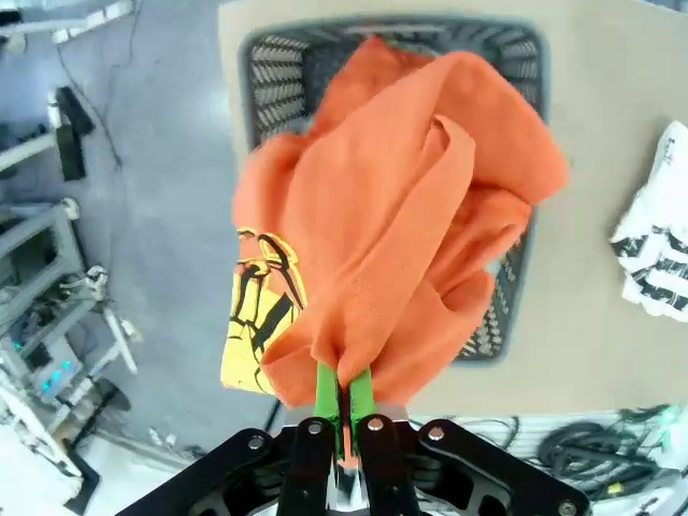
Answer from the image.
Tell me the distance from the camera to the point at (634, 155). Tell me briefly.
Maybe 0.33 m.
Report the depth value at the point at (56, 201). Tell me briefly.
The point at (56, 201) sits about 1.66 m away.
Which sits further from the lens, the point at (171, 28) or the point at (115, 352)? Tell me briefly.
The point at (115, 352) sits farther back.
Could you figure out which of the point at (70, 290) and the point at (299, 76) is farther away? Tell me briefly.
The point at (70, 290) is further.
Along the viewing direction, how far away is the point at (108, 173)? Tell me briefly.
Around 1.51 m.
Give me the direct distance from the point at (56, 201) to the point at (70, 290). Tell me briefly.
It comes to 0.48 m.
